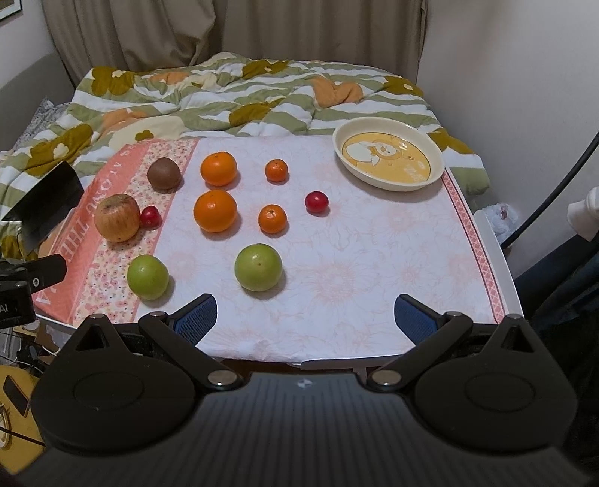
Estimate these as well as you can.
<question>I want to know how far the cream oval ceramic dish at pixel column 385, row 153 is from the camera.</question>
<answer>47.6 cm</answer>
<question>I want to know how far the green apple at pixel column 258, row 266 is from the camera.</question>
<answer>28.7 cm</answer>
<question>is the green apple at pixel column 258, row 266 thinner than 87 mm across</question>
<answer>yes</answer>
